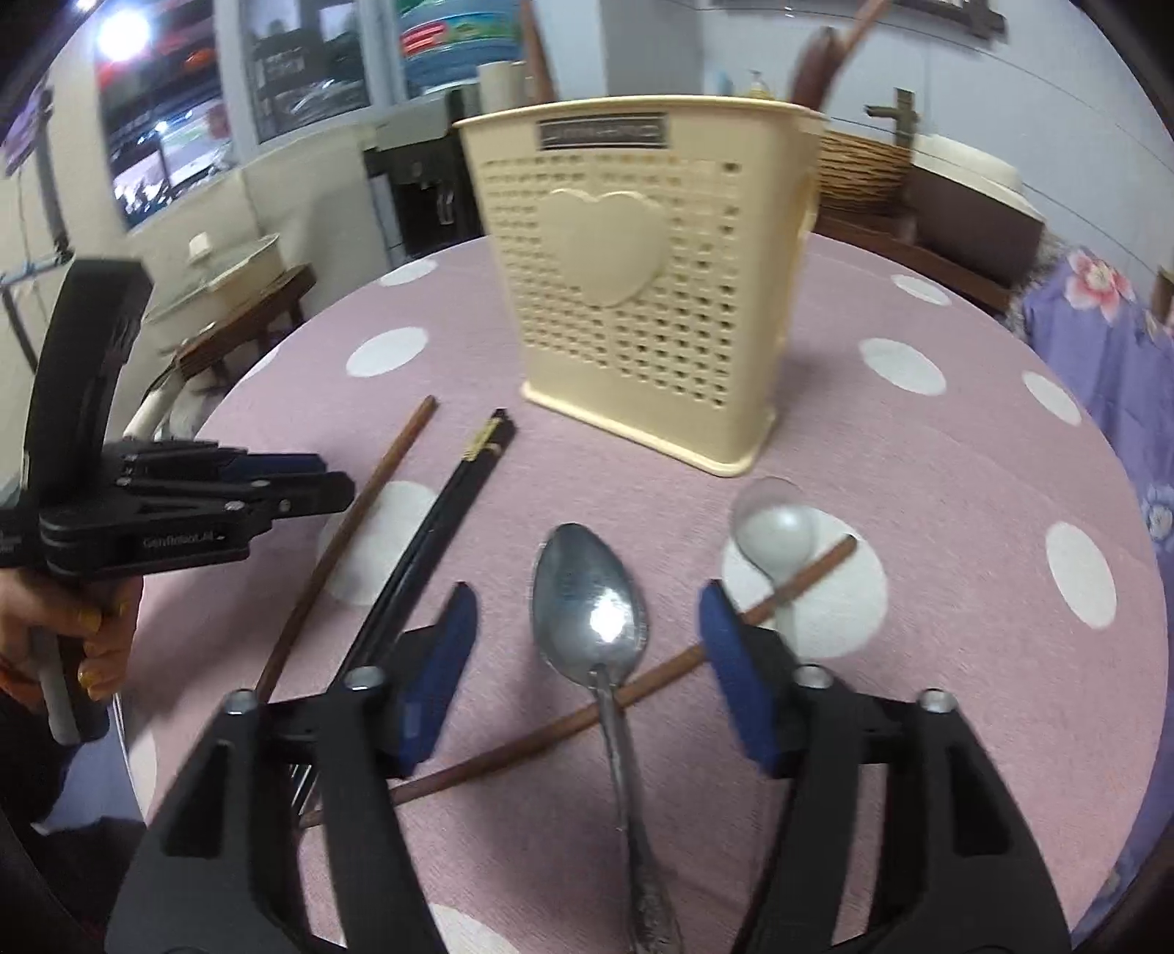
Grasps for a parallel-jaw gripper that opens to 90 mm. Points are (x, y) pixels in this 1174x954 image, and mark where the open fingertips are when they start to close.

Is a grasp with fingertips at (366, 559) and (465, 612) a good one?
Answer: Yes

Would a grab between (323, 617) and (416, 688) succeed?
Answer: No

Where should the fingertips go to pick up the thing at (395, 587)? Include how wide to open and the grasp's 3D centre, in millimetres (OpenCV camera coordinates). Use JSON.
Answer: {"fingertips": [[409, 517], [486, 528]], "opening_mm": 43, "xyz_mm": [-66, 23, 202]}

